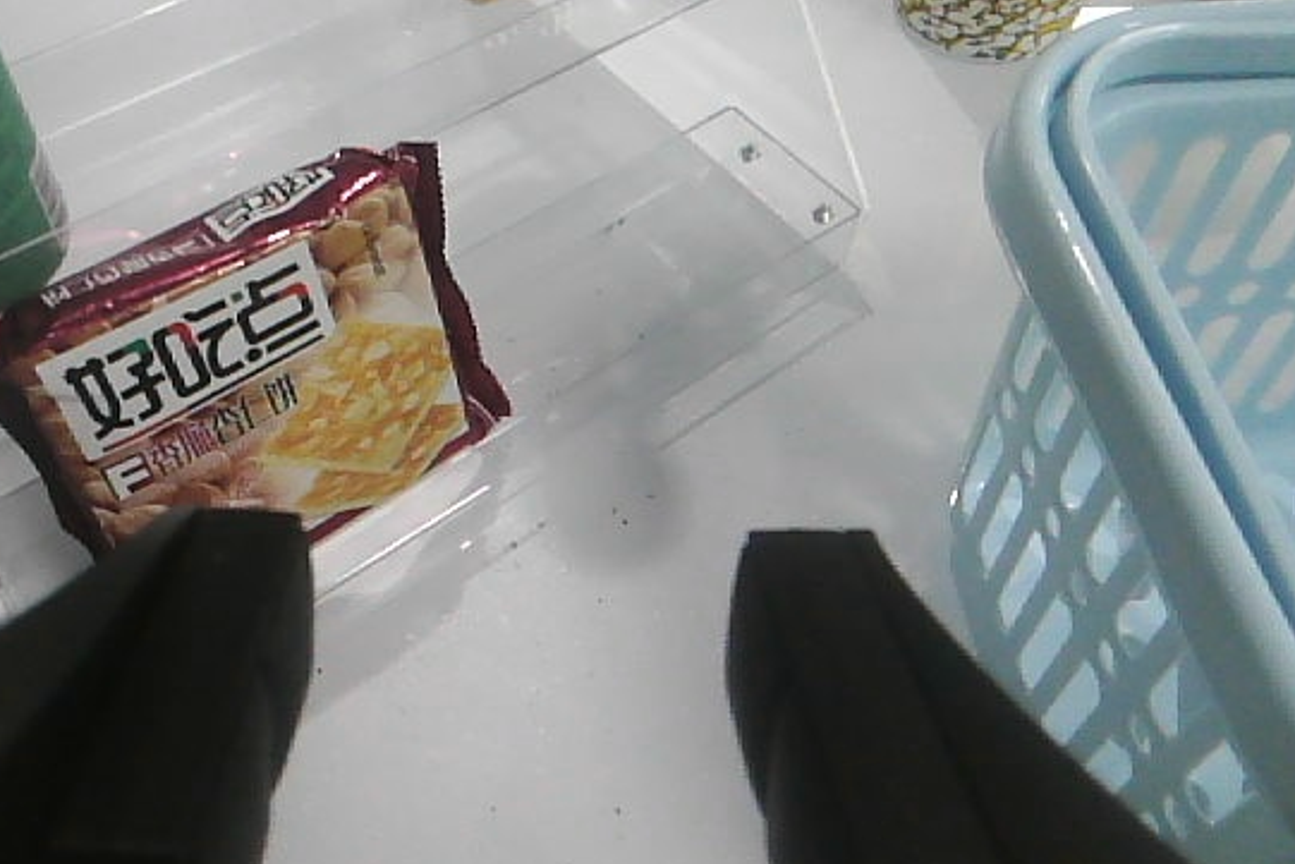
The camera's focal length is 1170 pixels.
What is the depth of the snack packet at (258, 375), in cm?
34.3
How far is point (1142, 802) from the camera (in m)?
0.298
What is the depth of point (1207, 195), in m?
0.335
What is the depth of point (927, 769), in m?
0.081
